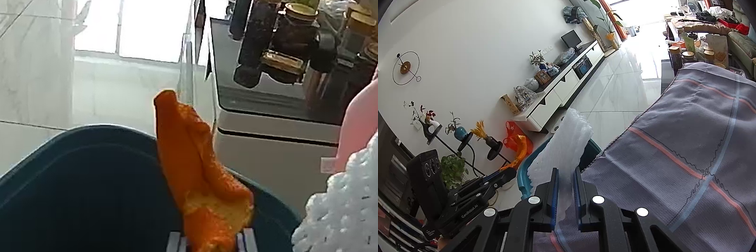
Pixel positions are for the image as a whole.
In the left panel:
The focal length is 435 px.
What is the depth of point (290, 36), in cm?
106.1
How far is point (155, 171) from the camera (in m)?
0.305
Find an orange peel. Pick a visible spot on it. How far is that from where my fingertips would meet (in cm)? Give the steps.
Where the fingertips would meet: at (214, 248), depth ~ 13.1 cm
Orange peel: at (204, 187), depth ~ 13.9 cm
Ahead = object depth - fingertip depth = 13.9 - 13.1 = 0.8 cm
Right of the fingertips ~ -0.3 cm
Down from the fingertips ~ -1.8 cm
Distance = sqrt(ahead**2 + right**2 + down**2) = sqrt(0.8**2 + (-0.3)**2 + (-1.8)**2) = 2.0 cm
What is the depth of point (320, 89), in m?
1.057
